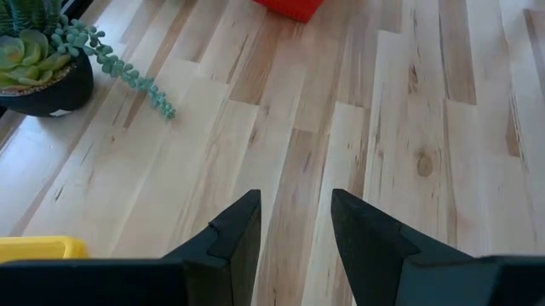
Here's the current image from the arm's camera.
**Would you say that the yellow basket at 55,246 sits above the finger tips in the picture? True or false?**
False

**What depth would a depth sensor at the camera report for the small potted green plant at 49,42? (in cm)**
Roughly 26.4 cm

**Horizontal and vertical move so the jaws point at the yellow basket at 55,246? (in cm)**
Left 16.2 cm / down 6.9 cm

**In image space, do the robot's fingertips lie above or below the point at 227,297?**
Above

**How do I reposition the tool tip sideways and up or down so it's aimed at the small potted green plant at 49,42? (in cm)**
Left 22.9 cm / up 6.8 cm

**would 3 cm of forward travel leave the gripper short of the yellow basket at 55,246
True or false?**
True

